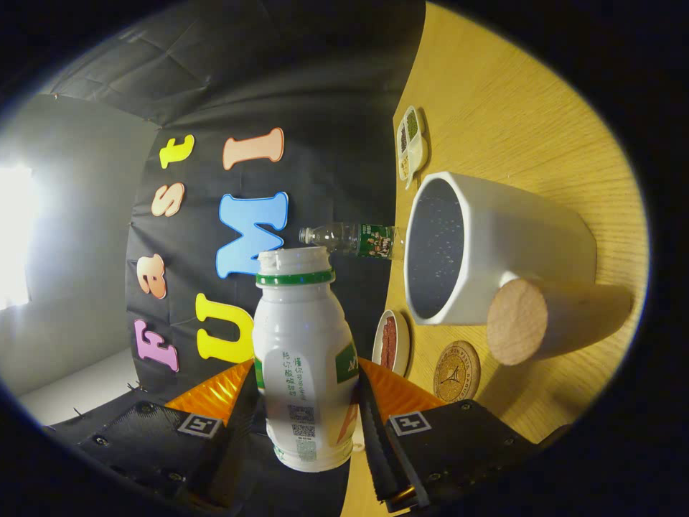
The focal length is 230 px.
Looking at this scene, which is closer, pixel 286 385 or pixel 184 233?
pixel 286 385

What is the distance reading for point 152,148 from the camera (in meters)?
0.860

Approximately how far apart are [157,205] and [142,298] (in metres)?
0.571

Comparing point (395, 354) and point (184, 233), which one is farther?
point (184, 233)

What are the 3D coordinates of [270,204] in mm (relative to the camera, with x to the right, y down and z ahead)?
(-262, -228, 800)

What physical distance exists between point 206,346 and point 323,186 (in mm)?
878

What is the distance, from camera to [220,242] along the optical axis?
0.827 metres

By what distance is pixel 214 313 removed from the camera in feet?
2.679

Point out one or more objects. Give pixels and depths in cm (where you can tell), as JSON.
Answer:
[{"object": "white juice bottle", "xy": [303, 359], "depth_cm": 9.0}, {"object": "large white cup", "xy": [489, 248]}, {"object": "round wooden handle", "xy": [518, 321]}, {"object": "round cork coaster", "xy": [457, 371], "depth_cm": 16.4}, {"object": "wooden table", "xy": [525, 123]}, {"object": "bright light panel", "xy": [4, 238]}]

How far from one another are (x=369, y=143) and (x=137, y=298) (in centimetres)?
140.1

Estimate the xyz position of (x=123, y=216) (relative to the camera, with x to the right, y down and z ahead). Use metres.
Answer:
(-1.307, -0.319, 0.925)

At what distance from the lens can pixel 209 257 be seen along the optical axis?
0.831 m

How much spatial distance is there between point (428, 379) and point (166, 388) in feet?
4.407

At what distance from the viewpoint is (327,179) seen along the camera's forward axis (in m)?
0.770

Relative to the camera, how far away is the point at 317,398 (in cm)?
8.9

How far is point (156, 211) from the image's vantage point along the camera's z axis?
2.909ft

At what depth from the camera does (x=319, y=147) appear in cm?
76.6

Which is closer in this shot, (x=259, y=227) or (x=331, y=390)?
(x=331, y=390)
